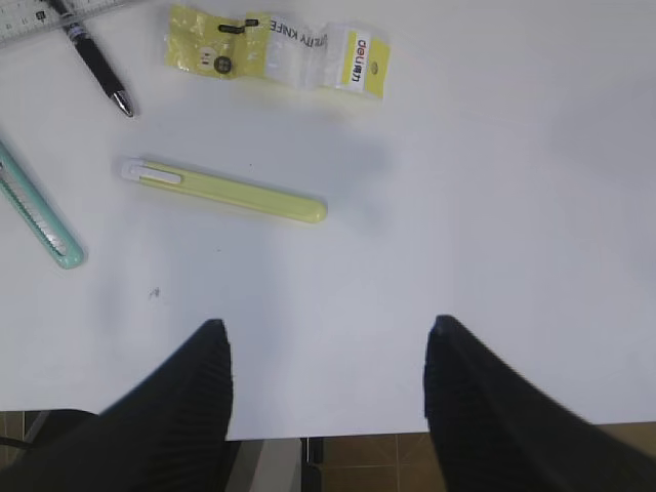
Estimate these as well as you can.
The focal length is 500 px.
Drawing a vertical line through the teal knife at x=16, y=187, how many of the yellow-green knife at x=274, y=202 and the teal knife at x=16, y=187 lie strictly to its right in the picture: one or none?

one

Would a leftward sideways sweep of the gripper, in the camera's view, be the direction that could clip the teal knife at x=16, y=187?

yes

